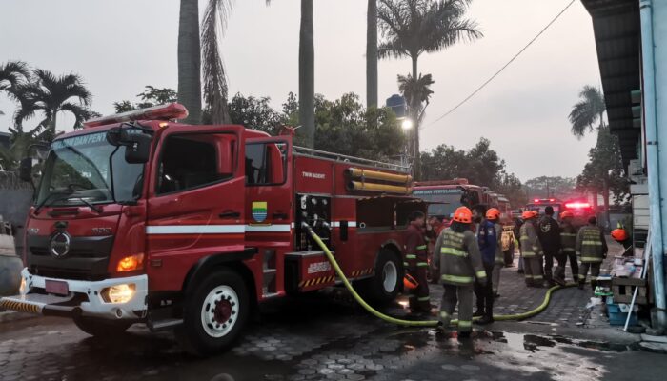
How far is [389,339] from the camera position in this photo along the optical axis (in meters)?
5.98

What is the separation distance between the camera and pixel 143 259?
4.74 metres

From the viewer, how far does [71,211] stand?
476 centimetres

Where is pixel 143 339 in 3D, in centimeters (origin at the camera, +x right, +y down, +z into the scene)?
(-240, 189, 600)

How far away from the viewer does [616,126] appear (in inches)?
496

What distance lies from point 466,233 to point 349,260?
2.02 metres

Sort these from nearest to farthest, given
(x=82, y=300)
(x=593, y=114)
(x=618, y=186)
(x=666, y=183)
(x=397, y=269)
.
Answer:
(x=82, y=300) → (x=666, y=183) → (x=397, y=269) → (x=618, y=186) → (x=593, y=114)

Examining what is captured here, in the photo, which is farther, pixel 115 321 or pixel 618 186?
pixel 618 186

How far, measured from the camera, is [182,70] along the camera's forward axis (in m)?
10.5

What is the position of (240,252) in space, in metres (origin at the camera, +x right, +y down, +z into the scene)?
(-1.10, 0.74, 5.62)

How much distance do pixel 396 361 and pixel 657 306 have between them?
3.35m

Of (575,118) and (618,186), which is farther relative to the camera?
(575,118)

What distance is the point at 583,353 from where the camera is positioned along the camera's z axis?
17.4ft

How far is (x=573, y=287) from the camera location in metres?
10.2

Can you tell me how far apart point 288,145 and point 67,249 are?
2.86 metres

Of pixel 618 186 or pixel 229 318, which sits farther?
pixel 618 186

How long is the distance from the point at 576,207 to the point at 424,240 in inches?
712

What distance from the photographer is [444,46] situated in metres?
24.8

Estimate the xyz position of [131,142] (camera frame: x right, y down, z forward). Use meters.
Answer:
(-1.97, -0.47, 4.61)

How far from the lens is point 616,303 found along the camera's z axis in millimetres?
6406

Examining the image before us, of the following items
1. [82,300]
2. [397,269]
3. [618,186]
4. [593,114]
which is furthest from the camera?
[593,114]

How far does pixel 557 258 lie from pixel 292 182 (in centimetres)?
706

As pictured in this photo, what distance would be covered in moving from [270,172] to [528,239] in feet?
20.5
